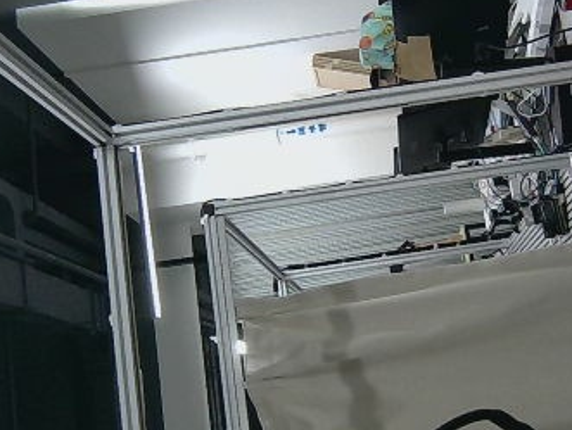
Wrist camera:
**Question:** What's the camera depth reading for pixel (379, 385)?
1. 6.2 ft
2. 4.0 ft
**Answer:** 1

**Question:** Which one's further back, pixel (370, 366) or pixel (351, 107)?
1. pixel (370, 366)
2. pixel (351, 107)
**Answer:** 1

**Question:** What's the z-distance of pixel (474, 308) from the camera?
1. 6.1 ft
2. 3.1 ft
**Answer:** 1

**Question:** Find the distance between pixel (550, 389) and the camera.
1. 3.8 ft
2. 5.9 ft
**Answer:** 2

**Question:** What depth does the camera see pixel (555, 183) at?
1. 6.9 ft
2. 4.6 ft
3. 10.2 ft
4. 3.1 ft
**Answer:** 1

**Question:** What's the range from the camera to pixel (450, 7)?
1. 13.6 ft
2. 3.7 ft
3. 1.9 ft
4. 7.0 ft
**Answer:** 4

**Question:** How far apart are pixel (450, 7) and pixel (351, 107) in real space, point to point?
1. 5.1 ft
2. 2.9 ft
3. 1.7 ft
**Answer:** 2

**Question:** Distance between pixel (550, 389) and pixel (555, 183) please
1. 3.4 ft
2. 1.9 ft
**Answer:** 2

